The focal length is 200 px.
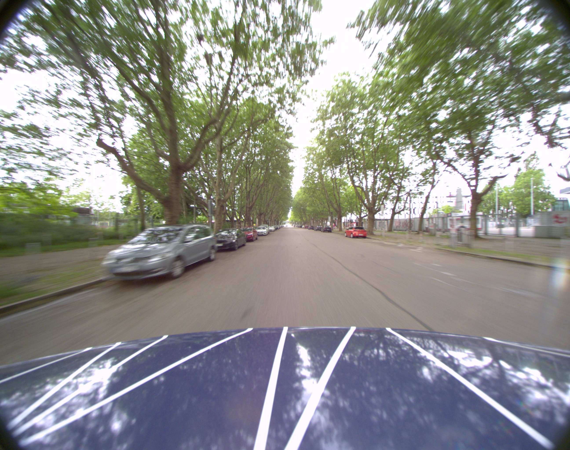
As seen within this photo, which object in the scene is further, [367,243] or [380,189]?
[380,189]

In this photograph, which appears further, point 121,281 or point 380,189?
point 380,189

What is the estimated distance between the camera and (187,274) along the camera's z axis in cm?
720

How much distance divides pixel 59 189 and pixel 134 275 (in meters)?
24.3

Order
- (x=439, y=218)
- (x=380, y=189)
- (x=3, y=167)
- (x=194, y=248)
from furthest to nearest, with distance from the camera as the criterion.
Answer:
1. (x=380, y=189)
2. (x=439, y=218)
3. (x=3, y=167)
4. (x=194, y=248)

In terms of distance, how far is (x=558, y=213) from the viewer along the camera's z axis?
772 inches

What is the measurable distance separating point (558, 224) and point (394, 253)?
853 inches

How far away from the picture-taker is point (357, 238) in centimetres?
2362

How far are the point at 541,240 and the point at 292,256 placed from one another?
22.9 m

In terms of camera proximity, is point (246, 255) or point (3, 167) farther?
point (3, 167)

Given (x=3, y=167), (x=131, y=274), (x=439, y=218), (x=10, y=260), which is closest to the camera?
(x=131, y=274)

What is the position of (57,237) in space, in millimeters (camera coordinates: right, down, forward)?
(-15346, 679, 13461)

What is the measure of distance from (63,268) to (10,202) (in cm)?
2194

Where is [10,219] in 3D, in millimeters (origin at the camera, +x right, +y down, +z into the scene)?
(-14843, -422, 10781)

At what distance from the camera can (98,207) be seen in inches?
1743

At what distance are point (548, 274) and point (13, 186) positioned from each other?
1467 inches

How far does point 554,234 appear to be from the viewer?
1835cm

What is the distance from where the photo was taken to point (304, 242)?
18493 millimetres

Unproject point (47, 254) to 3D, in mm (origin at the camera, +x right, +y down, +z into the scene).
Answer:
(-12315, 1383, 10336)

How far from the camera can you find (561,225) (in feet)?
63.5

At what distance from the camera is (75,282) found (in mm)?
5877

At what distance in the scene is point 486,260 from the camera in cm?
972

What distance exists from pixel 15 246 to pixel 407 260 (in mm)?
20503
